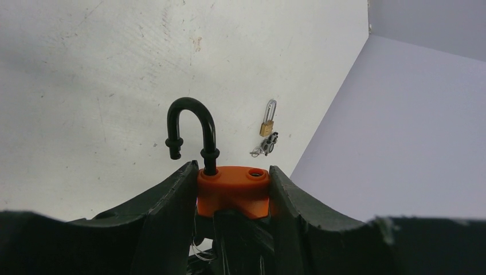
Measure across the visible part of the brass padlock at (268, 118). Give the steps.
Actual span: about 7.4 cm
Edges: (265, 136), (272, 100)
Apparent span = sqrt((272 - 265)^2 + (136 - 100)^2) = 37 px
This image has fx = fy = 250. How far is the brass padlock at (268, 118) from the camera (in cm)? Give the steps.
Depth = focal length * actual span / apparent span = 250 * 7.4 / 37 = 50.0 cm
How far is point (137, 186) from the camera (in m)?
0.309
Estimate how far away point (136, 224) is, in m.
0.064
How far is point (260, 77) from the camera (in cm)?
40.2
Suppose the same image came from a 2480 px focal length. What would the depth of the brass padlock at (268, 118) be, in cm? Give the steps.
Depth = focal length * actual span / apparent span = 2480 * 7.4 / 37 = 496.0 cm
